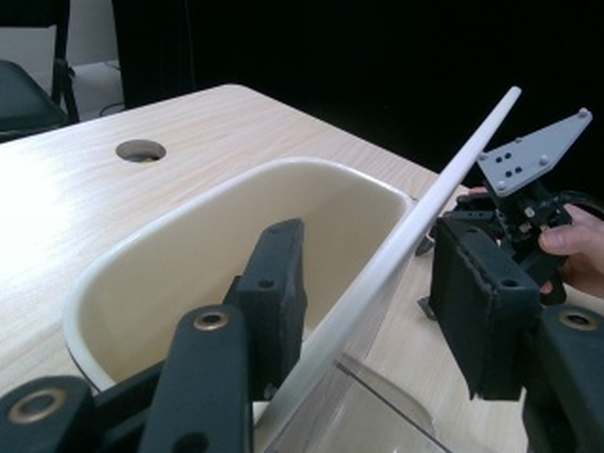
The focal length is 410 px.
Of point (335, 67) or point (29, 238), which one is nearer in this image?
point (29, 238)

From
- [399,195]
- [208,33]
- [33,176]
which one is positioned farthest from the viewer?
[208,33]

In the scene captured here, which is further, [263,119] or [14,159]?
[263,119]

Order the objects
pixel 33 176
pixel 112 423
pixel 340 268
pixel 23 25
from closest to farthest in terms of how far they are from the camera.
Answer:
pixel 112 423 < pixel 340 268 < pixel 33 176 < pixel 23 25

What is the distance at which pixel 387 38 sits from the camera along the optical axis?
0.876 metres

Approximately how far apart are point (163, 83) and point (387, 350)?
1.341 m

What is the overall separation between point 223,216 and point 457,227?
0.389ft

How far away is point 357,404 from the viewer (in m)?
0.266

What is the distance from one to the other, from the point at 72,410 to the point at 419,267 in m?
0.364

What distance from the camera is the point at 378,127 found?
3.213ft

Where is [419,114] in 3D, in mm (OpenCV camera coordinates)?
(266, -252, 904)

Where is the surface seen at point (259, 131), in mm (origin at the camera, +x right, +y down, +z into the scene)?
(-55, -126, 545)

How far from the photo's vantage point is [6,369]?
24.9 cm

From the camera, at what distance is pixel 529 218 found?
0.928 ft

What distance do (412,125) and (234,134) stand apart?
1.758ft

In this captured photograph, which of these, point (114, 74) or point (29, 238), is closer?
point (29, 238)

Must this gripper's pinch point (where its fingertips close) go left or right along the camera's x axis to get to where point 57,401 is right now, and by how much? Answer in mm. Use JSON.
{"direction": "left", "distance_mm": 49}

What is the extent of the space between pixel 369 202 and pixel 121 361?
135 mm

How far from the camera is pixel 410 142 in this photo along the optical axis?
947 millimetres

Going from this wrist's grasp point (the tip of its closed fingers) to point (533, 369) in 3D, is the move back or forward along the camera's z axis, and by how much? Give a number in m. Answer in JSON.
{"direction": "back", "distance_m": 0.043}

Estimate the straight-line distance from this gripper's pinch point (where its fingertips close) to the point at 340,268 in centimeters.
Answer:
12.7

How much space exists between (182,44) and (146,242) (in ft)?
4.165

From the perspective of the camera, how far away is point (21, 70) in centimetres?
108.3

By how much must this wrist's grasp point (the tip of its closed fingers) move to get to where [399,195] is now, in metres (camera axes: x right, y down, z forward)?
(0.034, -0.024, 0.097)

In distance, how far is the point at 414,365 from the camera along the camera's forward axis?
297mm

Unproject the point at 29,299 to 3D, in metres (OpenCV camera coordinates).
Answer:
(-0.184, 0.049, 0.288)

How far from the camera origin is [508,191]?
0.279 m
